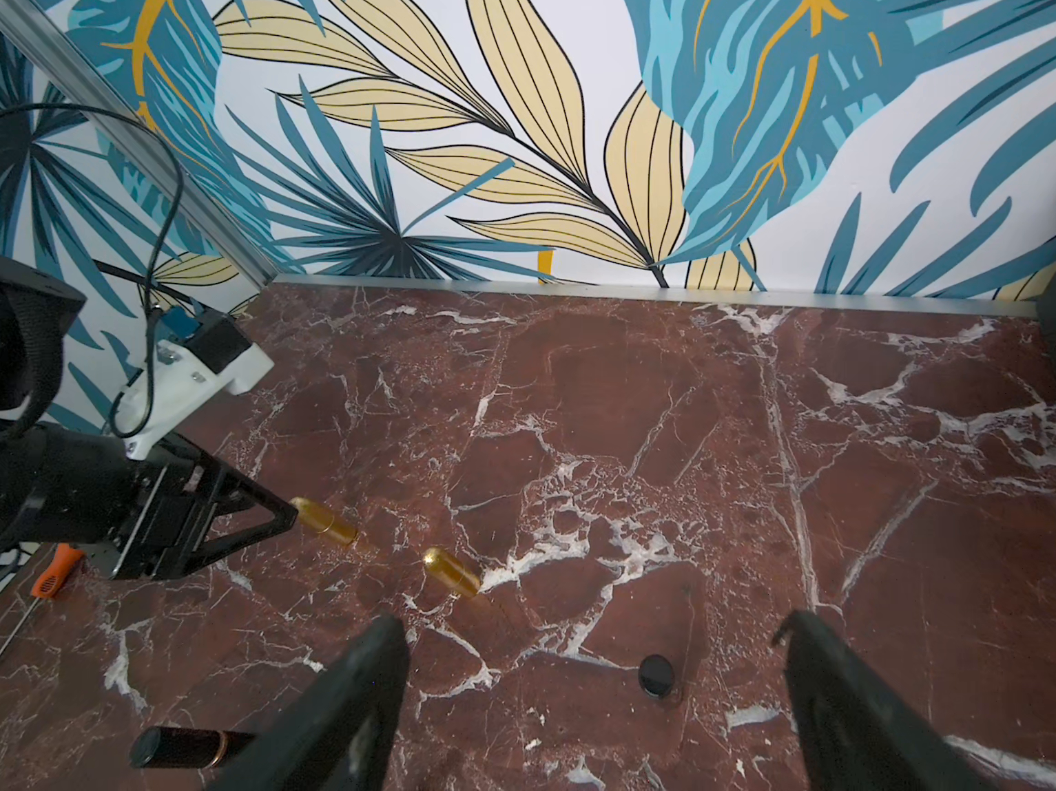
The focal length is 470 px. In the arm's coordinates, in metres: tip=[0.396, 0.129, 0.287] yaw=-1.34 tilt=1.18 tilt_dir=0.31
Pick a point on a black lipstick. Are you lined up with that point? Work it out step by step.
Black lipstick: pixel (656, 672)
Where the gripper would land, going straight down: (674, 750)
Gap right in the picture ≈ -0.003 m
Gap up in the picture ≈ 0.027 m
Picture right, in the arm's axes = (cos(yaw), sin(yaw)) = (cos(-1.34), sin(-1.34)) = (0.229, -0.973)
Picture up, in the arm's axes = (-sin(yaw), cos(yaw)) = (0.973, 0.229)
Move = gap right · picture right + gap up · picture up = -0.003 · (0.229, -0.973) + 0.027 · (0.973, 0.229) = (0.026, 0.009) m
New position = tip + move = (0.396, 0.129) + (0.026, 0.009) = (0.422, 0.138) m
Length of the move = √(0.026² + 0.009²) = 0.028 m
Lined up (within 0.02 m)? 0.028 ≥ 0.02, so no
